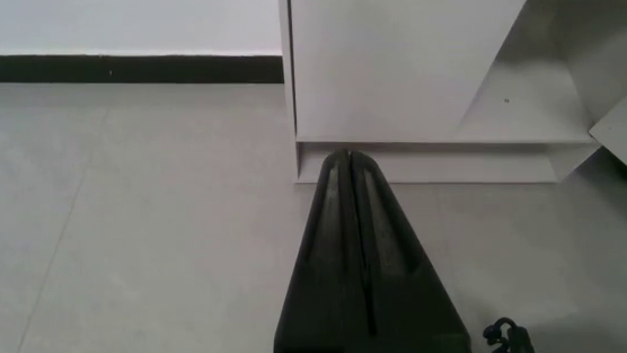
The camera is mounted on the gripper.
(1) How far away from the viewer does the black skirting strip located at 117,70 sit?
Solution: Around 68.6 cm.
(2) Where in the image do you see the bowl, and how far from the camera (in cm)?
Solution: I don't see the bowl anywhere in the frame.
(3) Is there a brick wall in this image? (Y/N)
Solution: N.
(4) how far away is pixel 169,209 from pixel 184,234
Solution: Around 5.1 cm.
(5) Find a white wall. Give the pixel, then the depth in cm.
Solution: 117,10, 60.1 cm
